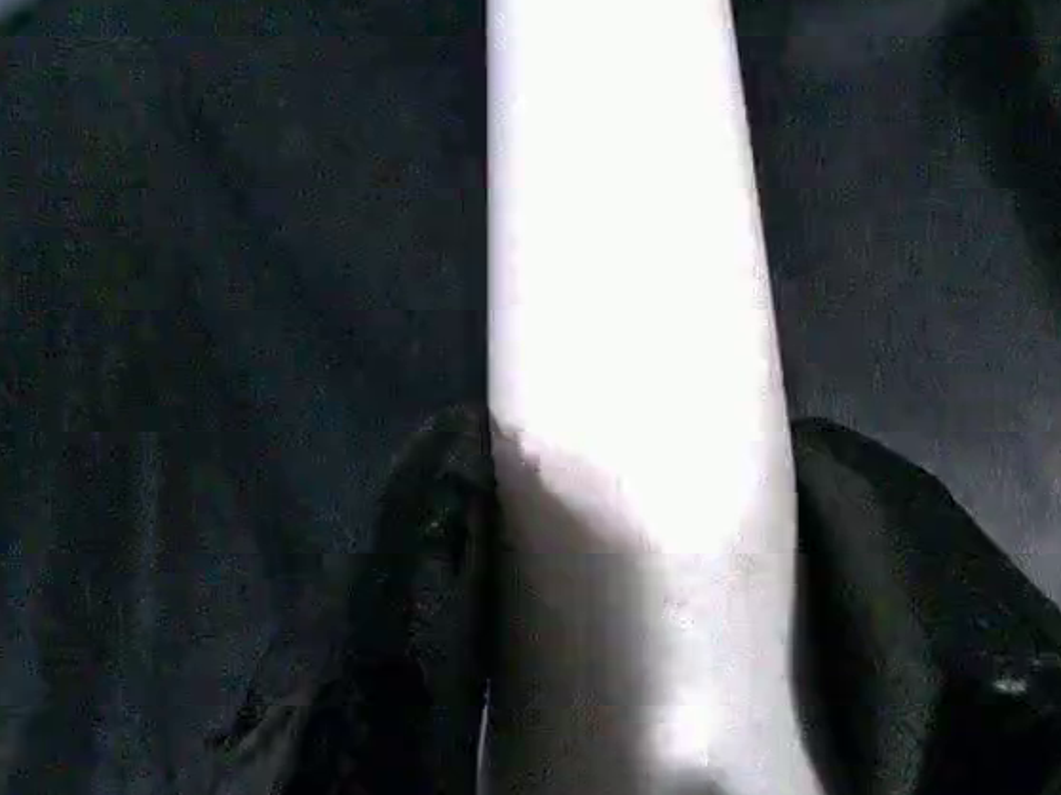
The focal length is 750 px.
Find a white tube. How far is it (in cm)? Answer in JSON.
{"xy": [643, 712], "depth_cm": 7.9}
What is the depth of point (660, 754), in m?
0.077
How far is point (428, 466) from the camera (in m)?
0.087
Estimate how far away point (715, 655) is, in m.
0.081
